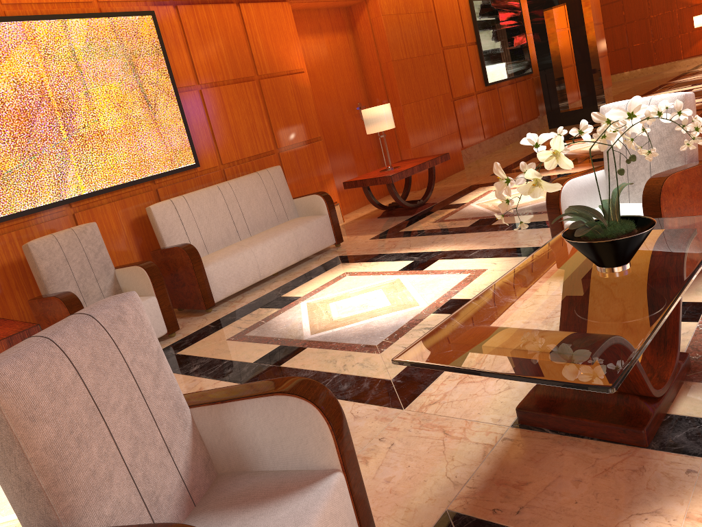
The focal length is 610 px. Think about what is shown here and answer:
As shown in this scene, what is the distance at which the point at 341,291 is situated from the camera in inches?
183

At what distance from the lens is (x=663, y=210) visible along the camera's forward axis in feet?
10.2

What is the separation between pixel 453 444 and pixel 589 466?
51 cm

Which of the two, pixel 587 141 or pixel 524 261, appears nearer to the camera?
pixel 587 141

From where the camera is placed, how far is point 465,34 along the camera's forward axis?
10.0 metres

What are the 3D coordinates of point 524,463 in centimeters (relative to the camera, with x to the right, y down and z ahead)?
(60, 78, 210)

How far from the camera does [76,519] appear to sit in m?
1.37

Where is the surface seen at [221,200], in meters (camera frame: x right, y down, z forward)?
(-1.20, -0.36, 5.64)

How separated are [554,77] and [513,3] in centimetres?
159

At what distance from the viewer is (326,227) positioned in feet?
19.8

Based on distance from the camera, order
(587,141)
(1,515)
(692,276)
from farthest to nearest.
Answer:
1. (1,515)
2. (587,141)
3. (692,276)

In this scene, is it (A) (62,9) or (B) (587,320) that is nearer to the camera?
(B) (587,320)

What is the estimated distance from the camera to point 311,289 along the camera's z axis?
4922 millimetres

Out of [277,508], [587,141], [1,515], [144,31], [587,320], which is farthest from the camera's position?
[144,31]

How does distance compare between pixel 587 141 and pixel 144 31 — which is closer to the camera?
pixel 587 141

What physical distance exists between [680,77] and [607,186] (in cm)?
1536

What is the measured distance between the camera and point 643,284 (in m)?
2.10

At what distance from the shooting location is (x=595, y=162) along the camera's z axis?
23.9ft

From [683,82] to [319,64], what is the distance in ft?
37.2

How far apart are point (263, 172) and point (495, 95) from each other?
605 centimetres

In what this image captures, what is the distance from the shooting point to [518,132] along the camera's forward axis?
1147 centimetres

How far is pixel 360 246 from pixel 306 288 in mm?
1152

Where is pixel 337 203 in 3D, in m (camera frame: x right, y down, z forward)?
(-0.16, -0.43, 7.40)
